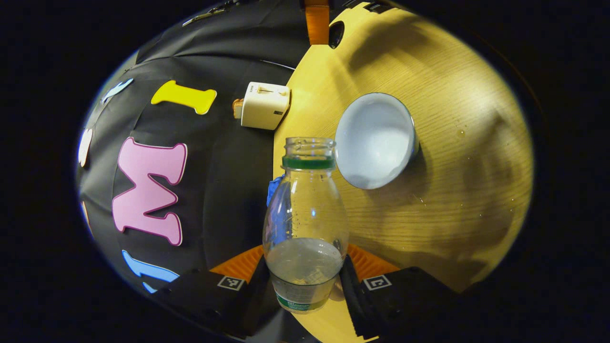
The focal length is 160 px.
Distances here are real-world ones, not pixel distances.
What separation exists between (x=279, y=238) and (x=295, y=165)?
5.0 cm

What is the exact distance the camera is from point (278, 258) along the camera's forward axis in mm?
82

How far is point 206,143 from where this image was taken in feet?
1.455

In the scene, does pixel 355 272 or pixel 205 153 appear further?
pixel 205 153

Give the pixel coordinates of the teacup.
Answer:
[376,140]

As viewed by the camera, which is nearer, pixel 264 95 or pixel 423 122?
pixel 423 122

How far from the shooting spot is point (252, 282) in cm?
6.3

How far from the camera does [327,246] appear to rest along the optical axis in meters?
0.080

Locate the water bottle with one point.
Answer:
(305, 224)

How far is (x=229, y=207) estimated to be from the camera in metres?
0.432

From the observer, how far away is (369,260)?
0.277 ft

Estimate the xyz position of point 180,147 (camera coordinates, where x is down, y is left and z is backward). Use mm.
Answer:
(-99, 418, -377)

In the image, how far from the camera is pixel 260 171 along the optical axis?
544 millimetres

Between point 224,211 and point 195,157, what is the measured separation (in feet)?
0.753

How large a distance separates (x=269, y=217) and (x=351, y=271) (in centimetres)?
6.6

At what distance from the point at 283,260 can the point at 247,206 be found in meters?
0.433

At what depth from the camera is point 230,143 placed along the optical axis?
0.497 metres

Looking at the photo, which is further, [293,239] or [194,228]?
[194,228]

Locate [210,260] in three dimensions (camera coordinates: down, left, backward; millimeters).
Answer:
(306, 294, -333)
